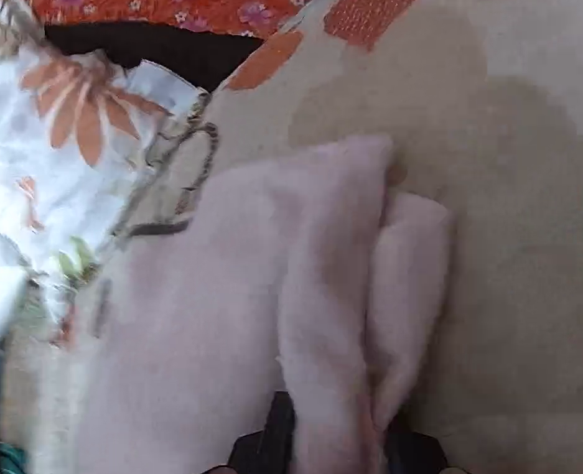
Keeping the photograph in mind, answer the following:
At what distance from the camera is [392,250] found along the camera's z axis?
0.426 feet

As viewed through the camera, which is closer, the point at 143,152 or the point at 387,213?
the point at 387,213

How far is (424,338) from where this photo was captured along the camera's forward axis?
111 millimetres

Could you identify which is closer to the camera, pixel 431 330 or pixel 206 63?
pixel 431 330

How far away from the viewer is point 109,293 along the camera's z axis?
0.388m

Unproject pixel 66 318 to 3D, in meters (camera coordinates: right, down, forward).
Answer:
(-0.352, 0.108, 0.514)

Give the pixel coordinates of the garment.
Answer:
[190,324]

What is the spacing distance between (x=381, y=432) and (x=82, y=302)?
19.27 inches

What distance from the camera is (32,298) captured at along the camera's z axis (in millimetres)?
724

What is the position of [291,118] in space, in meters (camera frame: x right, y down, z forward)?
(-0.001, -0.070, 0.220)

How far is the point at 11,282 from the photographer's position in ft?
2.203

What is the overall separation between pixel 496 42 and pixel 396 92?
0.053 metres

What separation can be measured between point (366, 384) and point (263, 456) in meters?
0.039

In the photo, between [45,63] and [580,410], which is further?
[45,63]

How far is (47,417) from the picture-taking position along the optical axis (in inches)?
18.87

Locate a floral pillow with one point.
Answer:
[45,126]

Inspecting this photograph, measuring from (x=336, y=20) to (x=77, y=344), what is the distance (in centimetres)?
47.3

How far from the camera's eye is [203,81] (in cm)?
39.5

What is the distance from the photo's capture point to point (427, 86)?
153mm
